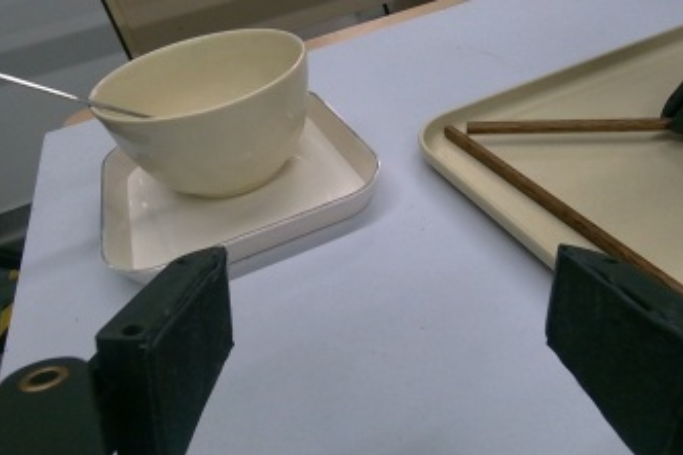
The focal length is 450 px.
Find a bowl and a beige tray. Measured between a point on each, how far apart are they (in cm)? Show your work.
Bowl: at (219, 87), depth ≈ 29.7 cm
Beige tray: at (675, 194), depth ≈ 21.0 cm
Difference in the image plane ≈ 25.4 cm
Depth difference = 29.7 − 21.0 = 8.7 cm
Straight-line distance = √(difference in the image plane² + depth difference²) = √(25.4² + 8.7²) = 26.8 cm
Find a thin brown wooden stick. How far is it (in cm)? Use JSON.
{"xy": [463, 141], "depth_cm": 25.9}
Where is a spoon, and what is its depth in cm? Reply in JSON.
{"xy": [95, 103], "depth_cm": 22.8}
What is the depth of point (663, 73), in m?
0.294
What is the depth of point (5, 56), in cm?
112.5
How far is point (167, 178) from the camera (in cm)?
23.7
